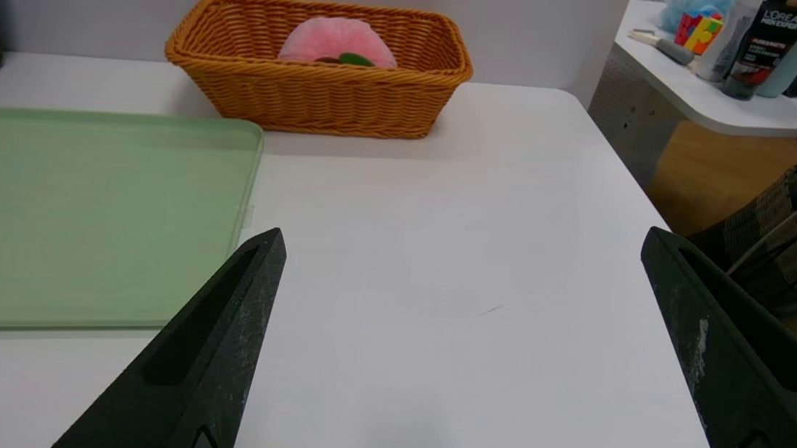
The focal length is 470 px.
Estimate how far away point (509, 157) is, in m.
0.519
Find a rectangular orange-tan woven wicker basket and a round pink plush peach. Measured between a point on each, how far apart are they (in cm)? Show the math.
Rectangular orange-tan woven wicker basket: at (297, 96), depth ≈ 45.9 cm
Round pink plush peach: at (326, 37), depth ≈ 45.5 cm
Offset in the image plane ≈ 6.4 cm
Depth offset = 45.9 - 45.5 = 0.4 cm
Total distance = √(offset in the image plane² + depth offset²) = √(6.4² + 0.4²) = 6.4 cm
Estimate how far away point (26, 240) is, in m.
0.352
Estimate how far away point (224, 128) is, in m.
0.482
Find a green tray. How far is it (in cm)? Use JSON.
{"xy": [101, 196], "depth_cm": 39.6}
